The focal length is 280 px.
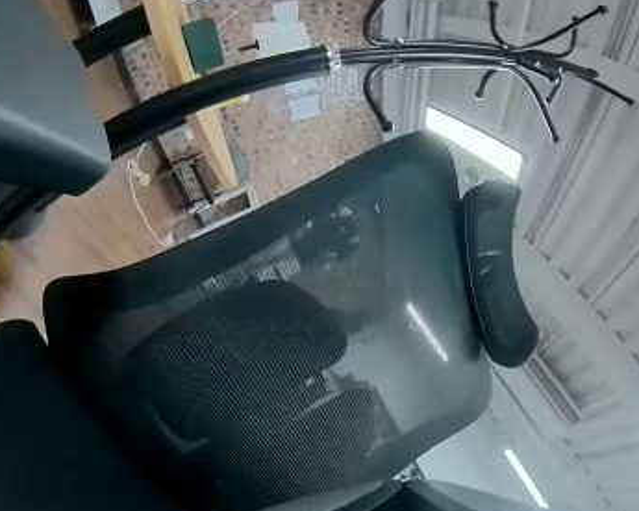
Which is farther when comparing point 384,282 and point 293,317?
point 384,282

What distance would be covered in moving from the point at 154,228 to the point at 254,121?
1.46 m

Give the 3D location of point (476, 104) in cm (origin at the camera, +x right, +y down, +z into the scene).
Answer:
(126.2, -140.6, 218.0)

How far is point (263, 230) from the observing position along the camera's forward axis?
287 millimetres

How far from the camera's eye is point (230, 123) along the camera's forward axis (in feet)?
9.23

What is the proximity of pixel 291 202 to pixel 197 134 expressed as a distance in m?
0.42

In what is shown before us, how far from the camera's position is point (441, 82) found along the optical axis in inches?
98.75

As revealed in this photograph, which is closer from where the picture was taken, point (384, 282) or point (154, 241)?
point (384, 282)

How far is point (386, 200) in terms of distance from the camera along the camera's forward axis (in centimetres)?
34.7

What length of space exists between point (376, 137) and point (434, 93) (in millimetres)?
816

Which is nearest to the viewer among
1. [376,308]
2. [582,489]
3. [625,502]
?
[376,308]

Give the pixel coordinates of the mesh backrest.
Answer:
(280, 360)

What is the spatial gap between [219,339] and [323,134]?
316.0 cm

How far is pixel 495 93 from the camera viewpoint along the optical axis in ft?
6.40

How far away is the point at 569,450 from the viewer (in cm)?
175.9

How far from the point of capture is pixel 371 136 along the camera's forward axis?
323.7 centimetres

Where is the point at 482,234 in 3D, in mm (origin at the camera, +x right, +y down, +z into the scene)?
(254, -46, 405)

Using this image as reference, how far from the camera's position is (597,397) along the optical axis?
4.849 feet
